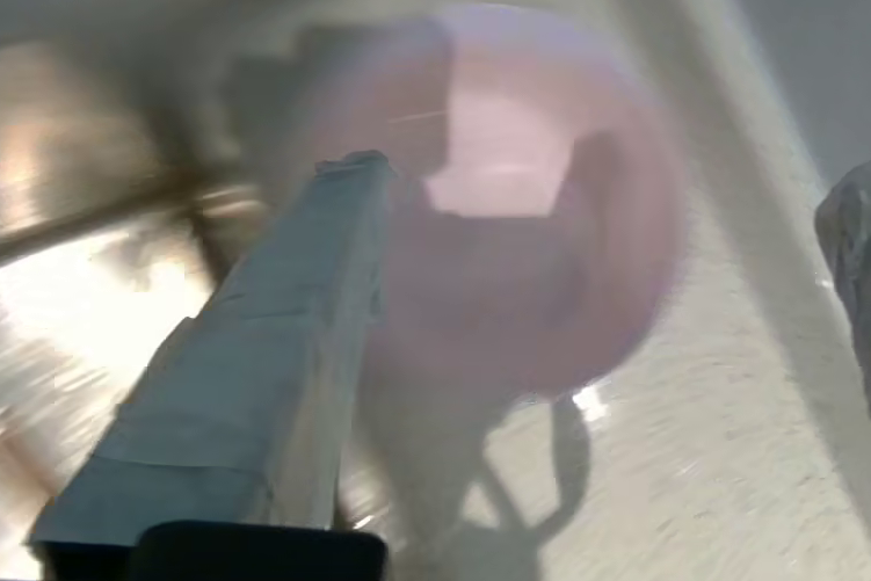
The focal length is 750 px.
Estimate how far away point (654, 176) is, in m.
0.29
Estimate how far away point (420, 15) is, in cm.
27.3
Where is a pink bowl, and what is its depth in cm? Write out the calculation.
Position in the image: (519, 130)
Endpoints: (458, 6), (554, 392)
Size in the image = √((554 − 458)² + (392 − 6)²) = 398 px
True size ≈ 14.5 cm
Distance = focal length × true size ÷ size in the image = 750 × 14.5 ÷ 398 = 27.3 cm
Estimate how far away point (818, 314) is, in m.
0.28
